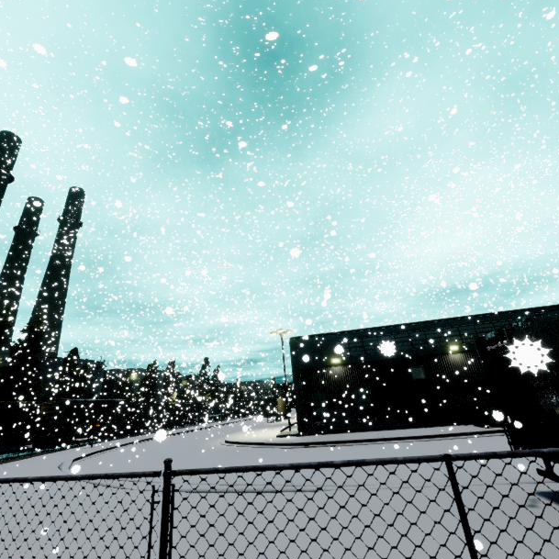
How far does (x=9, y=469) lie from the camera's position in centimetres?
1914

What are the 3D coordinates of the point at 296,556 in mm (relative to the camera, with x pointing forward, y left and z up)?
(4979, -293, -4674)

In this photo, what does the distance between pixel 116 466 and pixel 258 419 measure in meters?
15.8

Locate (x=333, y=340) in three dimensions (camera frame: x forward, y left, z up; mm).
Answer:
(25958, -4766, -5408)

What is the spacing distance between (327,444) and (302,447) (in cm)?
162

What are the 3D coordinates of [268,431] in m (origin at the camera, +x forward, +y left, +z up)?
(30.30, 1.13, -15.75)

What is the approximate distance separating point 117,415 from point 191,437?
1299 centimetres

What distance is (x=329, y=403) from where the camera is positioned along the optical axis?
24.1m

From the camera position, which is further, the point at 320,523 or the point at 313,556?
the point at 320,523

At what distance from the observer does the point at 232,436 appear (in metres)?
29.0

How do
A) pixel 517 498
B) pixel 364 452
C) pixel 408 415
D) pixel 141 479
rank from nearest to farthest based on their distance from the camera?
pixel 517 498 → pixel 141 479 → pixel 364 452 → pixel 408 415

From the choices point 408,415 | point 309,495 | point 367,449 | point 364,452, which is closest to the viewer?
point 309,495

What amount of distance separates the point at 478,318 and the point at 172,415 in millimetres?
50692

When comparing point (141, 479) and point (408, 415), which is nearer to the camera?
point (141, 479)

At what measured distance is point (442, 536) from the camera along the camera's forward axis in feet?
17.4

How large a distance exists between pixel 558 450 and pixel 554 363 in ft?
17.3

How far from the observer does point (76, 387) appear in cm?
4931

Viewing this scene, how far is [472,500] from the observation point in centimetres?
690

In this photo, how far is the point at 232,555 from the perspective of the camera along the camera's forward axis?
520 centimetres

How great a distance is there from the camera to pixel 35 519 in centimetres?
822

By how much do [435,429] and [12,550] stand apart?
22756 millimetres

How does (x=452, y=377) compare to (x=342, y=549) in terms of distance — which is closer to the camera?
(x=342, y=549)

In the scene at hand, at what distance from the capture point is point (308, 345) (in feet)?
85.9
